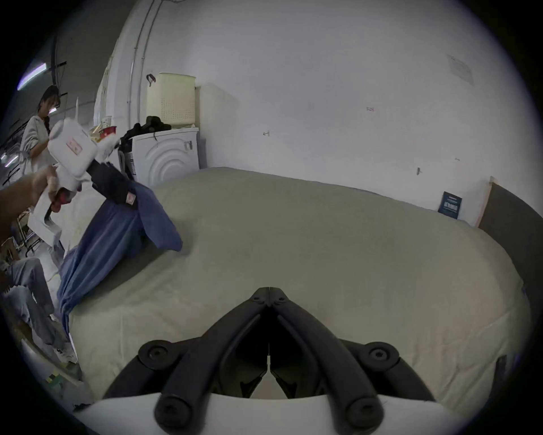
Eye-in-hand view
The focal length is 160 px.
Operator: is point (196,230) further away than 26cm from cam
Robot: yes
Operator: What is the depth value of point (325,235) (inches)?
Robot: roughly 15.4in
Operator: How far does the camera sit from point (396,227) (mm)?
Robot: roughly 429mm
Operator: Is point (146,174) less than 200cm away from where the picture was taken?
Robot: yes
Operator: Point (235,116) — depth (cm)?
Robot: roughly 102.4cm
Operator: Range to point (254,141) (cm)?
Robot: roughly 104.4cm
